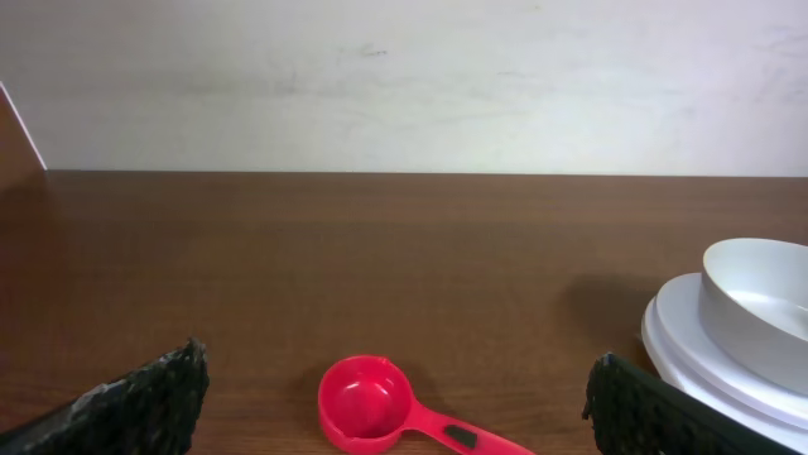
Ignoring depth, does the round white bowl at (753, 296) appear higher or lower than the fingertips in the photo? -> In the photo, the round white bowl at (753, 296) appears higher than the fingertips.
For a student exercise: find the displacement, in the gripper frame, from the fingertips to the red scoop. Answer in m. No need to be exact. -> In the tool frame, the red scoop is offset from the fingertips by 0.02 m to the left, 0.15 m down and 0.12 m forward.
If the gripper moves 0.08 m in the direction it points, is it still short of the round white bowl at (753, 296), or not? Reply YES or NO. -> YES
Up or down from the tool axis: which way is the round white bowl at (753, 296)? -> For pointing at the round white bowl at (753, 296), the required vertical shift in the gripper frame is down.
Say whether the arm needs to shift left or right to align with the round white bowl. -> To bring the tool in line with the round white bowl, nudge it right.
